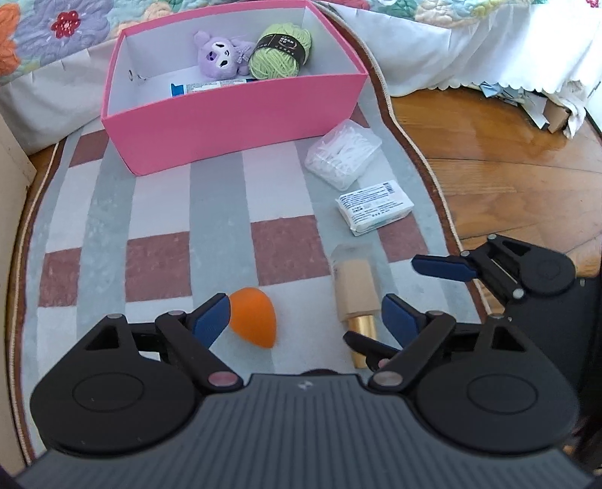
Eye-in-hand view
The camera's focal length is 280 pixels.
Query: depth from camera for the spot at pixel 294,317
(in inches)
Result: 9 in.
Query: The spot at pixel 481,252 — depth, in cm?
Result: 17 cm.
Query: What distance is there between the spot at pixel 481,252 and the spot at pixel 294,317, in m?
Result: 0.16 m.
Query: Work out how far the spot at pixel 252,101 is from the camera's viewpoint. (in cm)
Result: 26 cm.
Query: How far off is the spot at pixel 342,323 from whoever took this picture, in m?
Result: 0.24 m.
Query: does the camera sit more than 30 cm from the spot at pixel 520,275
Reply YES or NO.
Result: NO.
